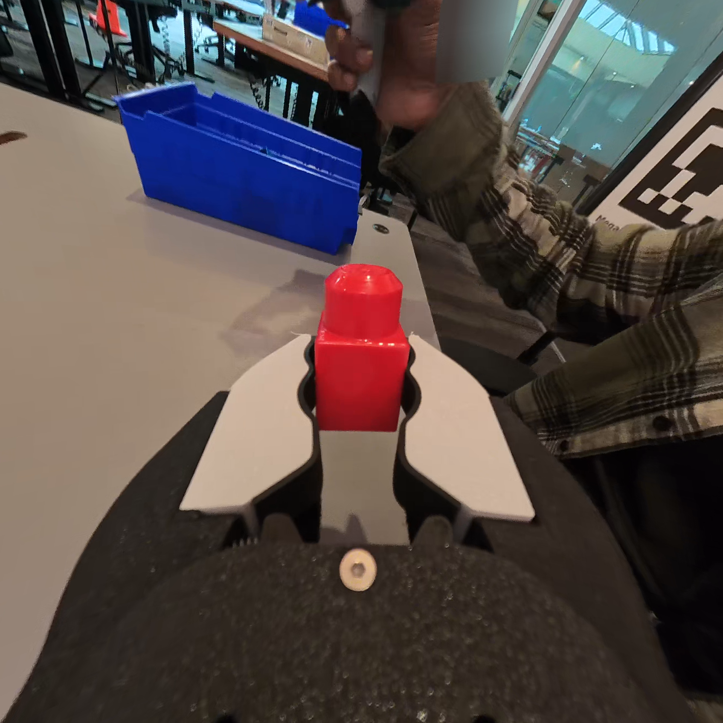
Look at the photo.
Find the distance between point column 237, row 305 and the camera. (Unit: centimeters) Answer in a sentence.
Point column 237, row 305 is at a depth of 32.4 centimeters.
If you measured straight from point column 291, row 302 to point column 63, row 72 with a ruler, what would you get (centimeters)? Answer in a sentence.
The distance from point column 291, row 302 to point column 63, row 72 is 343.1 centimeters.
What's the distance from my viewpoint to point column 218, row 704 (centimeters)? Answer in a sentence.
Looking through the camera, point column 218, row 704 is about 3.7 centimeters away.
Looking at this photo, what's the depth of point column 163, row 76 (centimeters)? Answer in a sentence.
The distance between the lens and point column 163, row 76 is 303.8 centimeters.
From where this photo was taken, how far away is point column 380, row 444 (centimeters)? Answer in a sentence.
In camera coordinates, point column 380, row 444 has a depth of 26.5 centimeters.
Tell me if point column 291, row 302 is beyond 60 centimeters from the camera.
No
